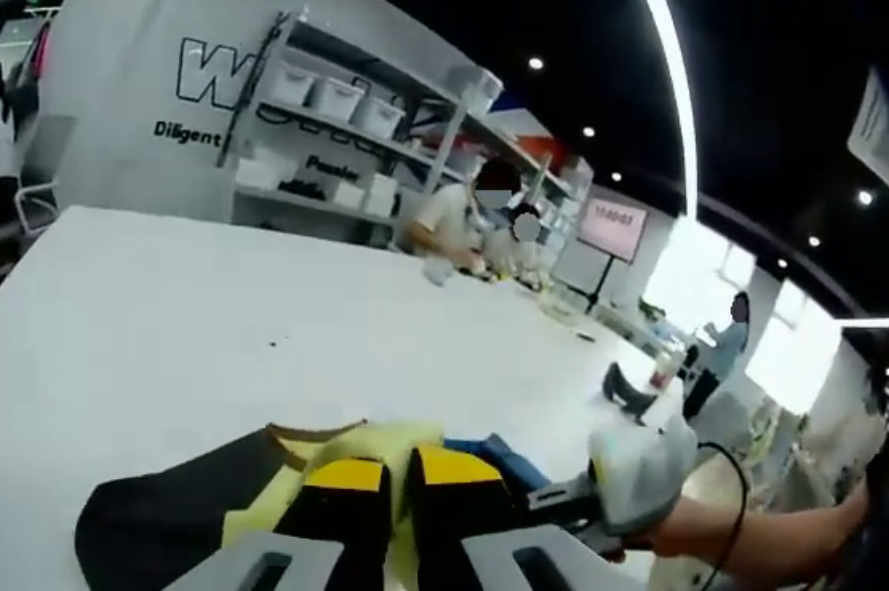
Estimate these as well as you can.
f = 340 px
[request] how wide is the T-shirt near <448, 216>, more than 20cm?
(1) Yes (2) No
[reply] 1
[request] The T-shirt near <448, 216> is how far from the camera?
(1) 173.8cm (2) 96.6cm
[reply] 1
